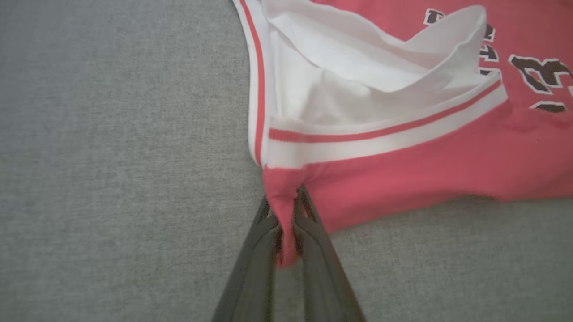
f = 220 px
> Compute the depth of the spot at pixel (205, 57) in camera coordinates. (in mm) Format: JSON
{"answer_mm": 128}
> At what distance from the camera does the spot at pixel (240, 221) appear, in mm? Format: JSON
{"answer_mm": 101}
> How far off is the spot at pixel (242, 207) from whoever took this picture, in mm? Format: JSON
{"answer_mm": 103}
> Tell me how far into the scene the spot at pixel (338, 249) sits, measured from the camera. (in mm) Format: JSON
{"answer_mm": 103}
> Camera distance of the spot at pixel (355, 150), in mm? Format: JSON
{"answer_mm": 110}
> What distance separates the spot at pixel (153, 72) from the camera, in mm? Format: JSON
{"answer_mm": 121}
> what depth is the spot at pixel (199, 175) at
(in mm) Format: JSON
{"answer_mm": 105}
